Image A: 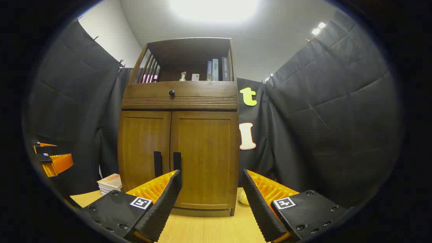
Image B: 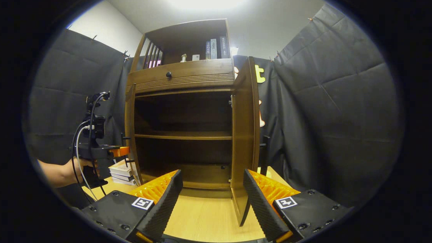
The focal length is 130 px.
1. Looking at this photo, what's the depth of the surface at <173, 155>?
Close to 91.4 cm.
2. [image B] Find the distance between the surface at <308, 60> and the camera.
That's 62.6 cm.
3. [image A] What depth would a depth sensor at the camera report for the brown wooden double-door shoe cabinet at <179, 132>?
Close to 47.2 cm.
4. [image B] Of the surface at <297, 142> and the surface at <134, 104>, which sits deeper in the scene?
That would be the surface at <297, 142>.
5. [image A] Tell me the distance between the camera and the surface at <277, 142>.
About 105.5 cm.
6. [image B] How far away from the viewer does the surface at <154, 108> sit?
80.1 cm or so.
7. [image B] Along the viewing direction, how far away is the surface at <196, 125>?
Roughly 84.3 cm.
